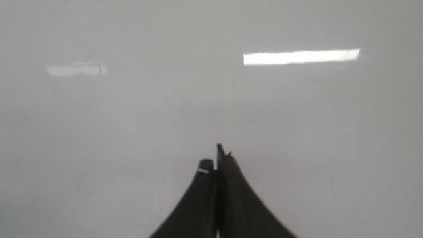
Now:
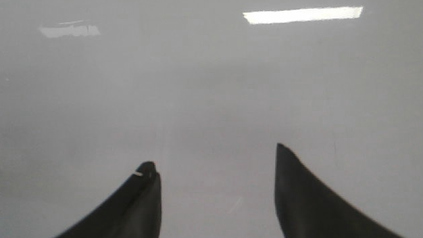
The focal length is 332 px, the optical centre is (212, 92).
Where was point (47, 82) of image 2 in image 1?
[53, 119]
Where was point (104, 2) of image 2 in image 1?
[112, 44]
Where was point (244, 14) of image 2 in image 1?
[244, 56]
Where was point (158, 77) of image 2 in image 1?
[161, 115]
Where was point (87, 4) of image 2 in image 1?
[96, 45]
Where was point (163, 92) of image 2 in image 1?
[166, 129]
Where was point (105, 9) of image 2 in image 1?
[113, 50]
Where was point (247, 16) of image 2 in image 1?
[247, 58]
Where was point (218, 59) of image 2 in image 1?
[219, 98]
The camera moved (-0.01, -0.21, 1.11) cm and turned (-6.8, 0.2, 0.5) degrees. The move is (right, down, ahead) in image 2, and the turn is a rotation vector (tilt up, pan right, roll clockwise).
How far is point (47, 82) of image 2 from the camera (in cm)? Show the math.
In image 1: (53, 119)
Lens distortion: small
Without the rotation = (53, 119) rotated by (6.8, -0.2, -0.5) degrees = (52, 81)
Shift in x = 52 - 47 = 5 px, too small to triangulate
Depth: about 41.6 cm
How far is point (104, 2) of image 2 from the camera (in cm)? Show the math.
In image 1: (112, 44)
Lens distortion: small
Without the rotation = (112, 44) rotated by (6.8, -0.2, -0.5) degrees = (108, 4)
Shift in x = 108 - 104 = 4 px, too small to triangulate
Depth: about 38.9 cm
